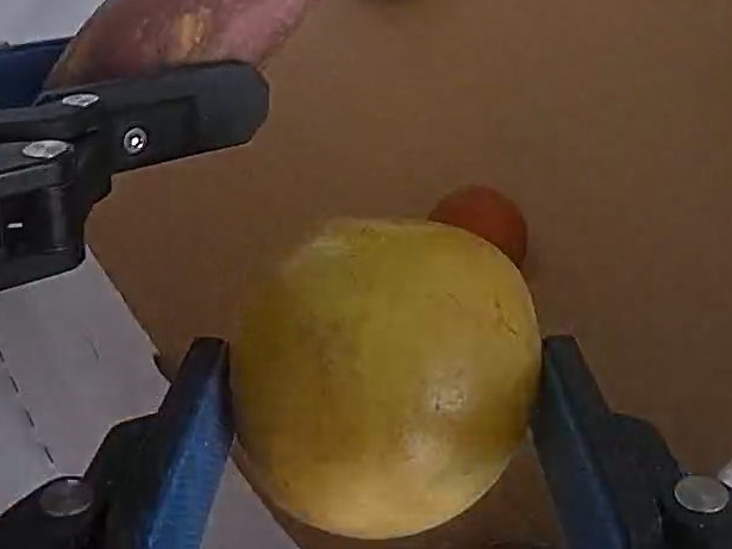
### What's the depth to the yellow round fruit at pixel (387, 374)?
about 9.3cm

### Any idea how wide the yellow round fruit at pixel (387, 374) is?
about 4.5cm

